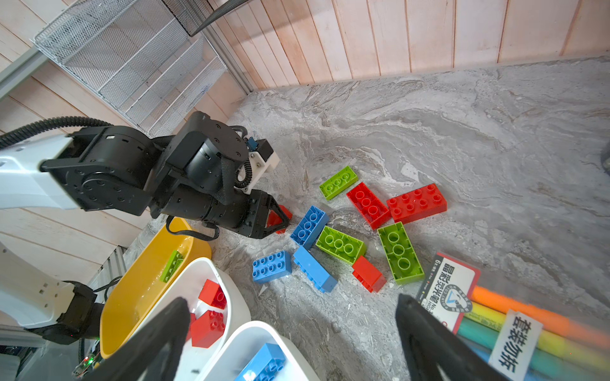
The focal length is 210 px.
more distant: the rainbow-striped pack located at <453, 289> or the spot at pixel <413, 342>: the rainbow-striped pack located at <453, 289>
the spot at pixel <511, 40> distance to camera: 35 cm
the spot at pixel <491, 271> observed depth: 22 cm
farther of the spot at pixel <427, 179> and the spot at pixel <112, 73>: the spot at pixel <112, 73>
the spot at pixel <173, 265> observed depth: 48 cm
